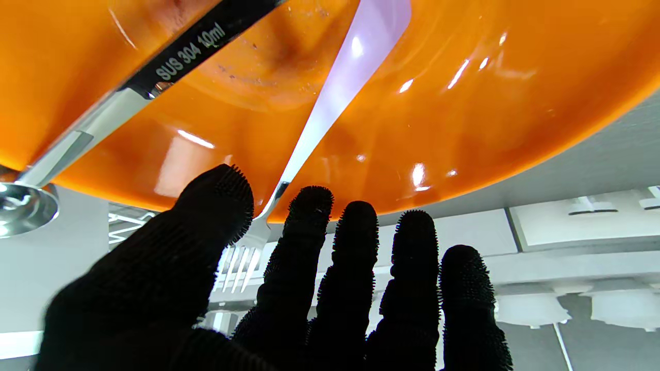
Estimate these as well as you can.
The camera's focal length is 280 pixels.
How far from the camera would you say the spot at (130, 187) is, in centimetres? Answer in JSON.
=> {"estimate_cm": 11.4}
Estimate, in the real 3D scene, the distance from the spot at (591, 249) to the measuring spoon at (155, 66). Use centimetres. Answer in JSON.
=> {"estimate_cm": 40.1}
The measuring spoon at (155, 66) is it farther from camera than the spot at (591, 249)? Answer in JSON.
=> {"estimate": false}
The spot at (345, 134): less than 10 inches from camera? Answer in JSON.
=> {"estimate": true}
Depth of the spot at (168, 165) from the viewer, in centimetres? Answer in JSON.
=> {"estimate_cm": 12.2}
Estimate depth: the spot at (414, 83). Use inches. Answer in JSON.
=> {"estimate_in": 4.6}
